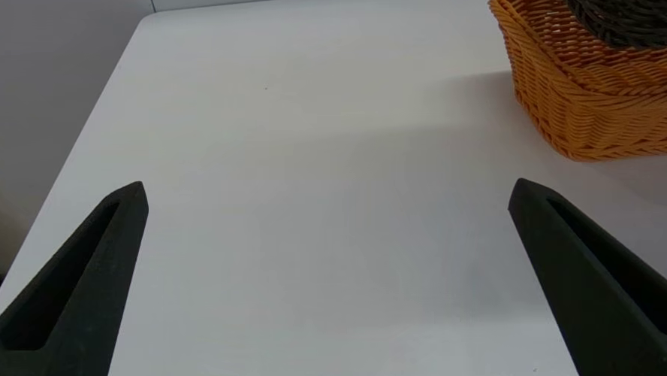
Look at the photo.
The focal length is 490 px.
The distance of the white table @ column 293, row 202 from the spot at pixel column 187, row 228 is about 8.9 cm.
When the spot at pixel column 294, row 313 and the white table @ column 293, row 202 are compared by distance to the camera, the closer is the spot at pixel column 294, row 313.
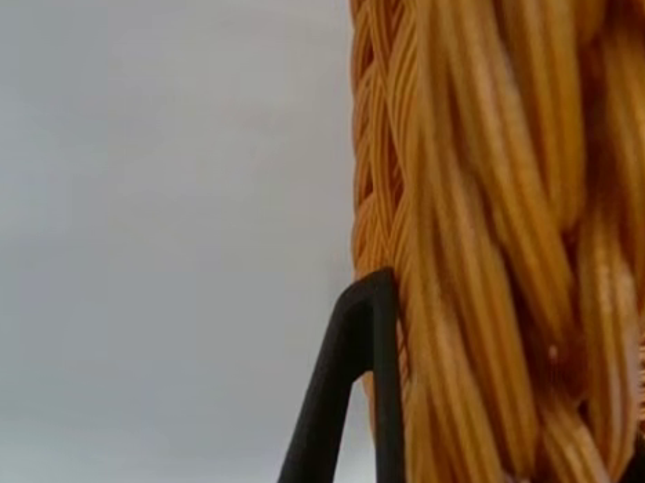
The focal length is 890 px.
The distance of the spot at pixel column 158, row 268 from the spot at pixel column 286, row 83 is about 5.4 cm.
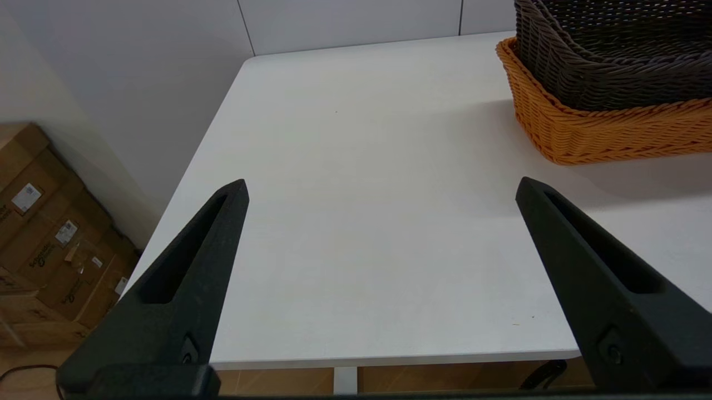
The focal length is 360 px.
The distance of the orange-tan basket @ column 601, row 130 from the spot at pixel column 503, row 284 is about 17.4 cm.
